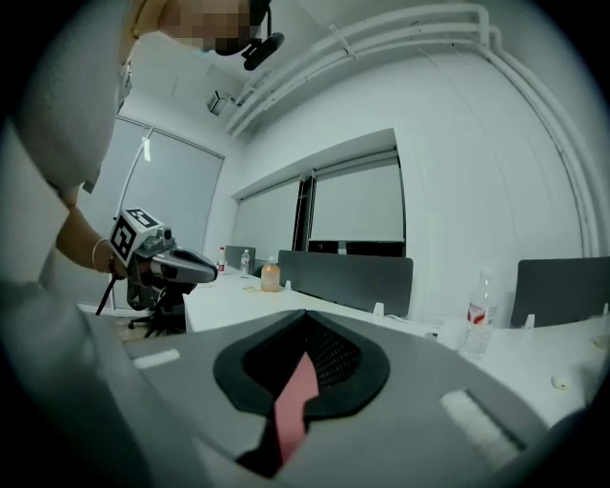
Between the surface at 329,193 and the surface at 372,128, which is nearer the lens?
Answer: The surface at 372,128.
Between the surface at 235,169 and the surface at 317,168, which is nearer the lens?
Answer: The surface at 317,168.
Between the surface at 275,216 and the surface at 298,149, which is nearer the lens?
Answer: The surface at 298,149.
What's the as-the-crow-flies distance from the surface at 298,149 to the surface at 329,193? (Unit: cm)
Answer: 51.4 centimeters.
